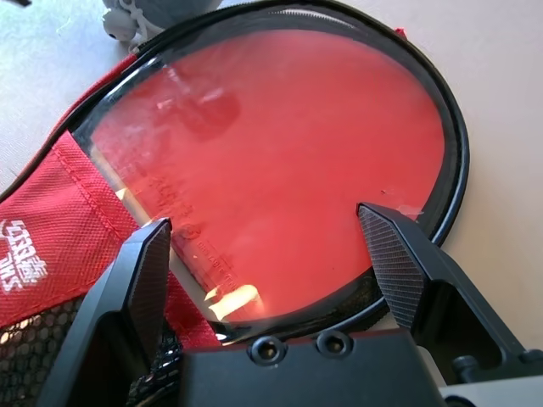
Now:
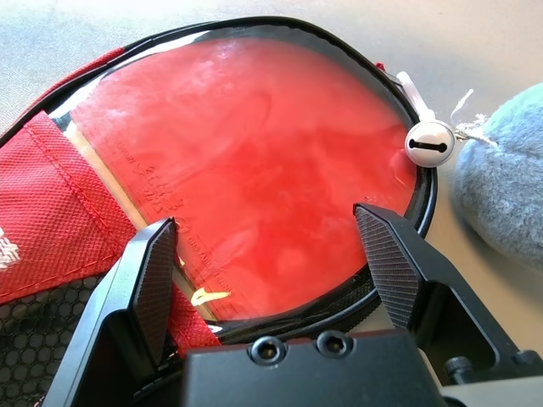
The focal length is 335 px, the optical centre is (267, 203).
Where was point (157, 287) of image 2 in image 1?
on the gripper
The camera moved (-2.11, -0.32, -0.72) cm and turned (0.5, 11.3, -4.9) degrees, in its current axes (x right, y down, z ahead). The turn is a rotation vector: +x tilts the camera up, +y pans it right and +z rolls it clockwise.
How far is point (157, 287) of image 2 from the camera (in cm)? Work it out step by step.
Match in image 1: it moves with the camera, so can't triangulate
Estimated depth ≈ 9.1 cm
